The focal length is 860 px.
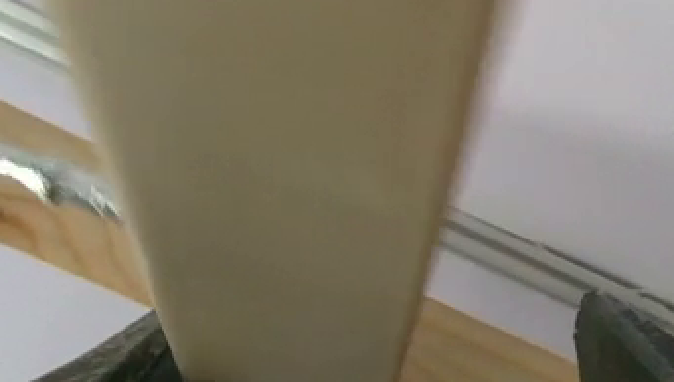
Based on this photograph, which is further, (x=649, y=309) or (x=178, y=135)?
(x=649, y=309)

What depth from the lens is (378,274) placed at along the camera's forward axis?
7.7 centimetres

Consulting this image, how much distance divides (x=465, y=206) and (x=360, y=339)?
67.9 centimetres

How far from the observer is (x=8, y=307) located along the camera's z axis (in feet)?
2.25

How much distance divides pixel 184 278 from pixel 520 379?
0.10 metres

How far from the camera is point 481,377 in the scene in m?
0.17

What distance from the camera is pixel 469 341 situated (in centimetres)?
16.5

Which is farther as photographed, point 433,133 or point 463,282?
point 463,282

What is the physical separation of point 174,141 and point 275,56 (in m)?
0.01

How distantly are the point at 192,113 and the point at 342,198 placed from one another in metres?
0.01

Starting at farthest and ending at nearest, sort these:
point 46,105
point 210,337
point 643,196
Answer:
point 46,105 → point 643,196 → point 210,337

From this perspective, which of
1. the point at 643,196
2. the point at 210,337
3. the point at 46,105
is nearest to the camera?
the point at 210,337

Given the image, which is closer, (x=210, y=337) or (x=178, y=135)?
(x=178, y=135)

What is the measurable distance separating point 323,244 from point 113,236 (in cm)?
9.2

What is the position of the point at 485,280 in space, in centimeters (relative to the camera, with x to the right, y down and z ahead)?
(13.6, 8.1, 76.8)

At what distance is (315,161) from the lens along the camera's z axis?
0.210 feet

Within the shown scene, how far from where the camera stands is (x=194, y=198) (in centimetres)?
7.3

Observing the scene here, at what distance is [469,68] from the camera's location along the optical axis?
54 millimetres

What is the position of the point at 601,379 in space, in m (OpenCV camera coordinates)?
(0.041, 0.029, 0.127)

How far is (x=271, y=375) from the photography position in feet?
0.35

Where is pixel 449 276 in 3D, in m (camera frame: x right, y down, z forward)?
(0.102, 0.076, 0.763)

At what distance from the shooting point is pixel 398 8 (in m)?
0.05

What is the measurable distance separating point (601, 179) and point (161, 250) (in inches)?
22.85
